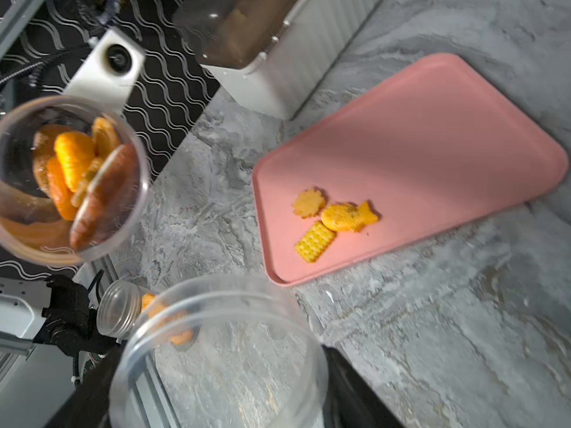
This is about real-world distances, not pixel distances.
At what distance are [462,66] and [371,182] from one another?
0.545ft

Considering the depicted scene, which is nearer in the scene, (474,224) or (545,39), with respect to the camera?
(474,224)

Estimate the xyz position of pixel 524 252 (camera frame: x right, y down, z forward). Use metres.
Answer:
(0.198, 0.029, 0.301)

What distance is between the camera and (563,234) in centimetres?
29.5

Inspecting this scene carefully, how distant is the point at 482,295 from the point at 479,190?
0.318ft

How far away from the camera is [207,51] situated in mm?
448

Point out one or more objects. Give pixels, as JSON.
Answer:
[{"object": "clear lid", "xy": [217, 366]}]

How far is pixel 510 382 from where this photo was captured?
0.267m

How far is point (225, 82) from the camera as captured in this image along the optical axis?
517 millimetres

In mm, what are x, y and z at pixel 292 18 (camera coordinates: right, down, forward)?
(8, -263, 421)

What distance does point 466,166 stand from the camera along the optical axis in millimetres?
351

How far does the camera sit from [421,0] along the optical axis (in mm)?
498

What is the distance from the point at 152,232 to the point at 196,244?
5.98 inches

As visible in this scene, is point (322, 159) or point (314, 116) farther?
point (314, 116)

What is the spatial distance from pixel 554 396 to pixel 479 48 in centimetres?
34.9

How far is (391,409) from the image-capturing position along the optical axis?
28.5 centimetres

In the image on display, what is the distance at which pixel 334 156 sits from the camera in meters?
0.438
